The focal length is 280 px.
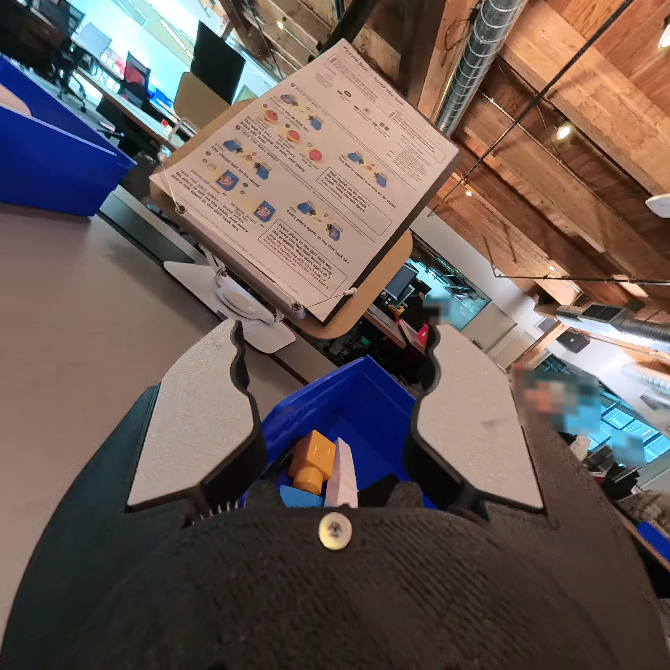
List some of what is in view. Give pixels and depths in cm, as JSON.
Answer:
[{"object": "orange block", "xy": [313, 458], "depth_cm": 26.6}, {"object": "smooth grey table", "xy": [72, 307], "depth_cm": 26.0}, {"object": "stand", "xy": [308, 173], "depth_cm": 41.8}]

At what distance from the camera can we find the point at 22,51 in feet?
7.40

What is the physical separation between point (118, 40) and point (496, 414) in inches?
278.39

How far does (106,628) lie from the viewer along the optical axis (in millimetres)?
40

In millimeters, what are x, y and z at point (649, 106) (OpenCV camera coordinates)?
(2654, -1926, 2374)

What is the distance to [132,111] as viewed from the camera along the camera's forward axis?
1602 millimetres

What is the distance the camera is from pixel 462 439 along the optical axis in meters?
0.07

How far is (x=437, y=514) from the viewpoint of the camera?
52 millimetres

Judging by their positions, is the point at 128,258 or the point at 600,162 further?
the point at 600,162

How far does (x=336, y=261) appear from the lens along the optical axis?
0.41 m

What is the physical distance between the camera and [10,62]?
0.37 meters

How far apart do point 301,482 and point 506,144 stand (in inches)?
190.77

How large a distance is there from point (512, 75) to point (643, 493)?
439.0cm

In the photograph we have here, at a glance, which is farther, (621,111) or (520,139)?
(520,139)

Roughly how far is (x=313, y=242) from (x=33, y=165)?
312mm

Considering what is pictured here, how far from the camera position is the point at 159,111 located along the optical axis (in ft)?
11.19

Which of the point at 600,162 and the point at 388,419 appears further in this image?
the point at 600,162

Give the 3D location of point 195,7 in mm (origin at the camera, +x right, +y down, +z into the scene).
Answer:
(-2353, -5547, 4756)
